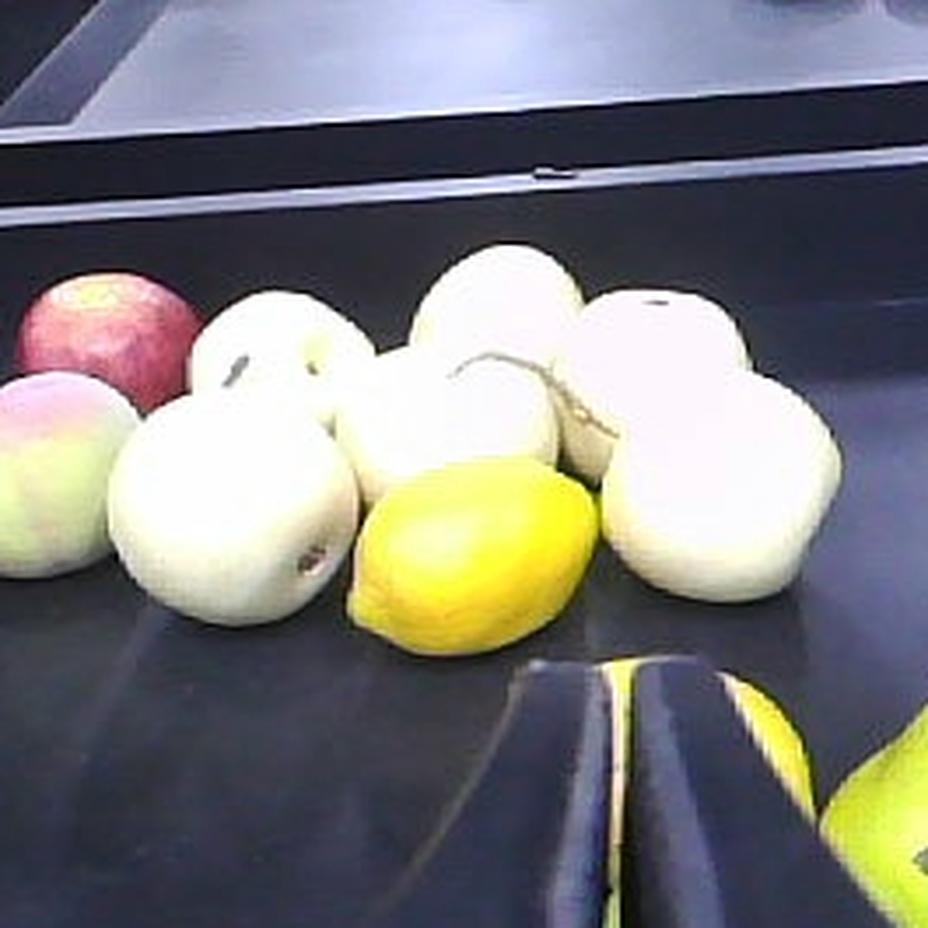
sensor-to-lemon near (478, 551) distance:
0.58 metres.
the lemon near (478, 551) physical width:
0.08 metres.
